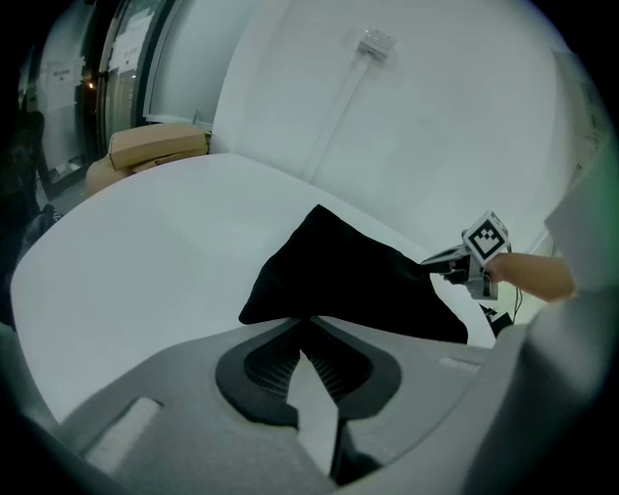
- camera-to-spot at pixel (196, 196) distance: 0.193 meters
- the spot at pixel (281, 129) depth value: 0.374 meters
- farther from camera (the spot at pixel (328, 374) vs the spot at pixel (345, 137)): The spot at pixel (345, 137)
